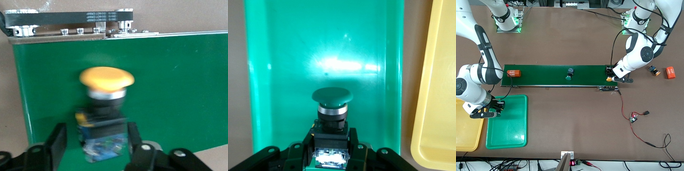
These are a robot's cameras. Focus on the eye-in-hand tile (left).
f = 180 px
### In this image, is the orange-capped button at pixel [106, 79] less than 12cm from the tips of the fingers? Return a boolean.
true

